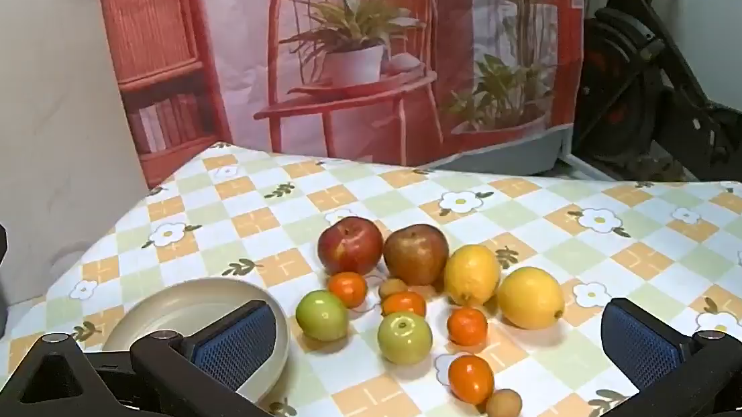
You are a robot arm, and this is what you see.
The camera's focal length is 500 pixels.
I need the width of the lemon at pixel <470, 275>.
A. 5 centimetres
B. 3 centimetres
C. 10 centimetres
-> A.
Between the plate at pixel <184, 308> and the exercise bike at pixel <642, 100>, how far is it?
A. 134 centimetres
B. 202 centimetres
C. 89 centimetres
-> A.
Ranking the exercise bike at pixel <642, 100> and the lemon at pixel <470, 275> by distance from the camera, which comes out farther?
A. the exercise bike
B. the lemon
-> A.
